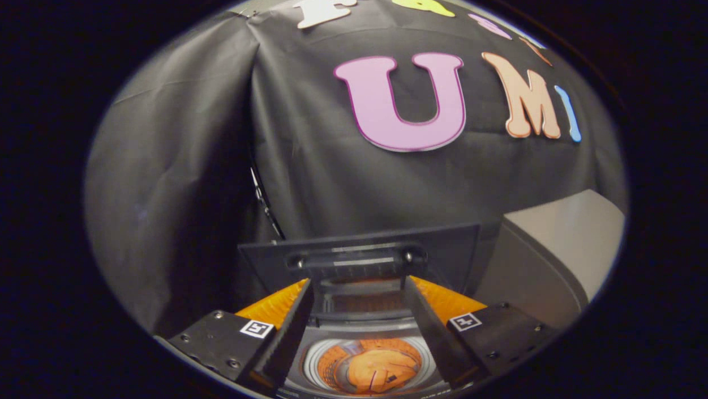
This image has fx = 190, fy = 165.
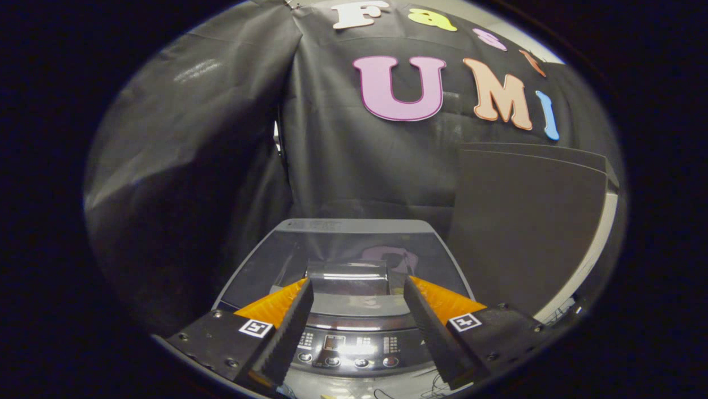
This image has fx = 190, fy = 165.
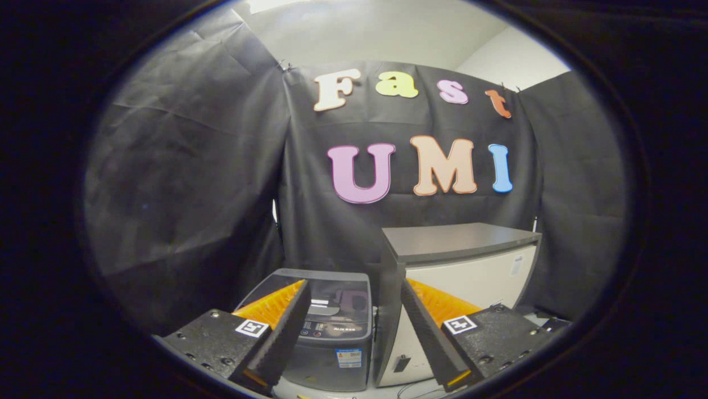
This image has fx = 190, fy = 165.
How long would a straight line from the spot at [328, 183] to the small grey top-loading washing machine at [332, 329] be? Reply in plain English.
The direct distance between the spot at [328, 183] and the small grey top-loading washing machine at [332, 329] works out to 0.547 m.
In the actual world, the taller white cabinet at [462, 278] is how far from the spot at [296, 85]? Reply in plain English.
The actual distance between the taller white cabinet at [462, 278] and the spot at [296, 85] is close to 1.016 m.
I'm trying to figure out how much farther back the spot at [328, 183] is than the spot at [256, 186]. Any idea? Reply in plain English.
The range offset of the spot at [328, 183] beyond the spot at [256, 186] is 0.090 m.
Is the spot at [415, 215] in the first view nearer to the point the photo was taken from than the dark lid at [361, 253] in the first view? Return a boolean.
False
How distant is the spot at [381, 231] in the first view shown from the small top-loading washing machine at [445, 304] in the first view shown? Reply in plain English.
A string stretched from the small top-loading washing machine at [445, 304] in the first view shown to the spot at [381, 231] in the first view shown would measure 0.436 m.
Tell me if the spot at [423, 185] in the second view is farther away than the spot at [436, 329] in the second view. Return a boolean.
True
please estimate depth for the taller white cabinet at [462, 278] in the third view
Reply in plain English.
Relative to the camera, the taller white cabinet at [462, 278] in the third view sits at a depth of 0.254 m.
